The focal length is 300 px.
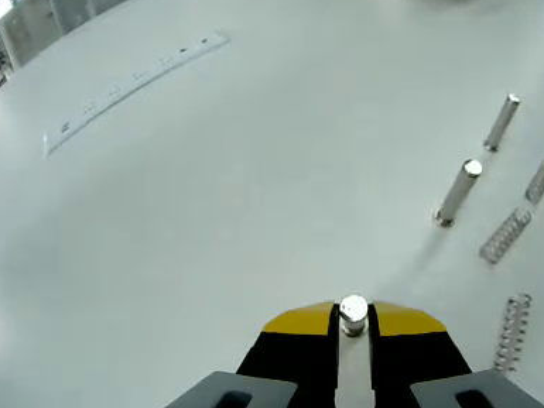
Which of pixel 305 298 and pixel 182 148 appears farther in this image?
pixel 182 148

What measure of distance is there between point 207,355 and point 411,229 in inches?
6.25

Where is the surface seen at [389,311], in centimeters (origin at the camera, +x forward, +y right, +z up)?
(9.5, 3.9, -3.9)

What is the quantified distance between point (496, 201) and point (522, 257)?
0.169ft

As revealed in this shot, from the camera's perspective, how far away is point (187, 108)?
0.979 feet

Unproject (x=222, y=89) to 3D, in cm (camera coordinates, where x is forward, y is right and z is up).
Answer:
(30.7, -5.8, 12.2)

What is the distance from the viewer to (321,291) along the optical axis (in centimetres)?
17.7

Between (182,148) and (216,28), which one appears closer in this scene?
(182,148)

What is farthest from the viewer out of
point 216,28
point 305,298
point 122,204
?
point 216,28

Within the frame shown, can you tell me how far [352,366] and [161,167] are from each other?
0.22 m

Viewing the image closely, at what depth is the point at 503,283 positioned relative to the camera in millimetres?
150

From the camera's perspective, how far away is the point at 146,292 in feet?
0.64

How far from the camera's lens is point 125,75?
0.37 m

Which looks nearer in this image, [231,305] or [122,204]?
[231,305]

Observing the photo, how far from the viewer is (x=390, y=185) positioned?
20.9cm

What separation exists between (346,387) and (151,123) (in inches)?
11.49

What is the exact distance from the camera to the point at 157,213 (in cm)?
22.8

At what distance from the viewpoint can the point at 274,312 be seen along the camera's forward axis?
0.17 m

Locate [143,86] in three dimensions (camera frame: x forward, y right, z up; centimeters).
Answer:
(34.2, -17.4, 14.2)

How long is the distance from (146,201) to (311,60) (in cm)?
23.8

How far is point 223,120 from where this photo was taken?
277 millimetres

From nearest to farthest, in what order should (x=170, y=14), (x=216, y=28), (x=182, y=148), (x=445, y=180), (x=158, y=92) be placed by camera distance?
(x=445, y=180)
(x=182, y=148)
(x=158, y=92)
(x=216, y=28)
(x=170, y=14)

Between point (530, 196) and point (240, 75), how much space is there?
1.043ft
